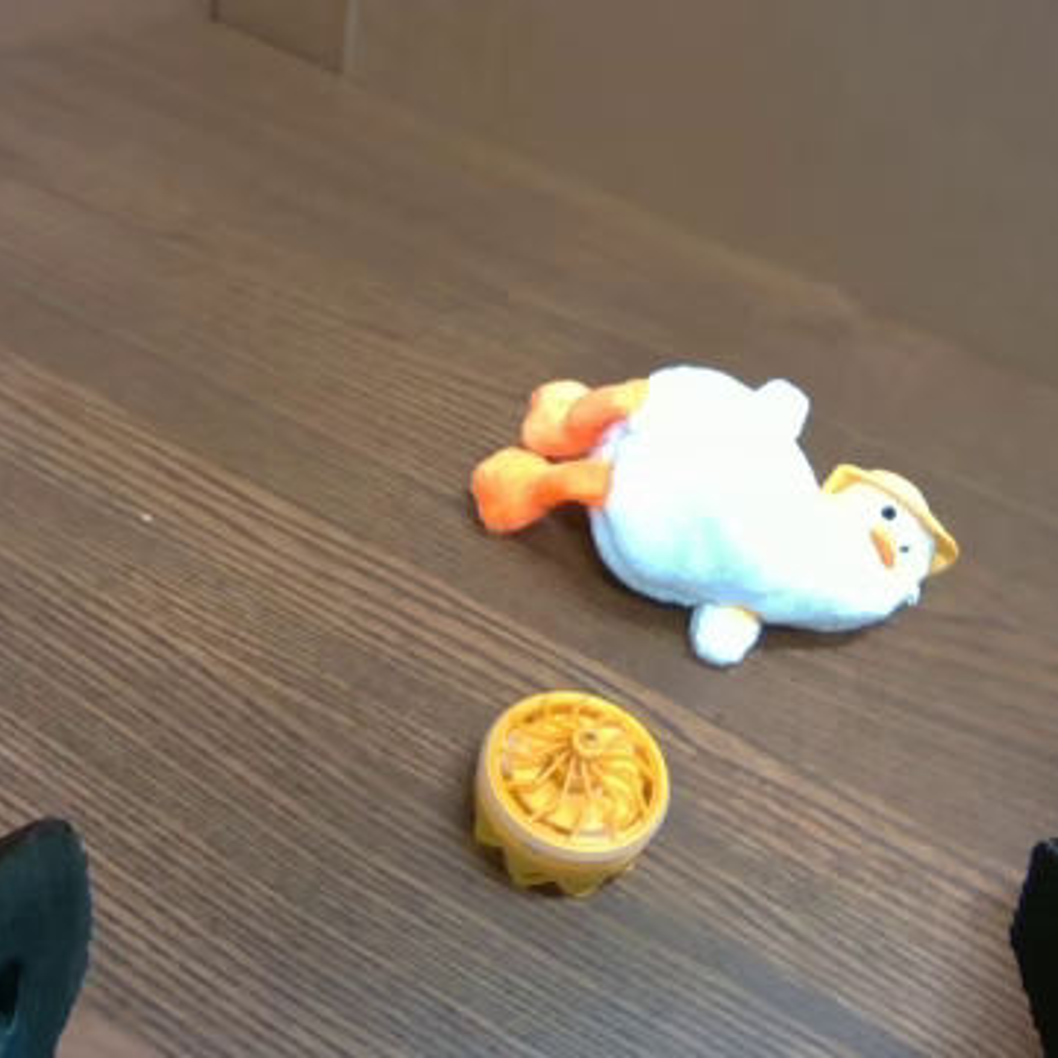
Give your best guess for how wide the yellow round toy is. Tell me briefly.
It's about 51 millimetres across.
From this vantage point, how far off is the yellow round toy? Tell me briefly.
I'd say 246 millimetres.
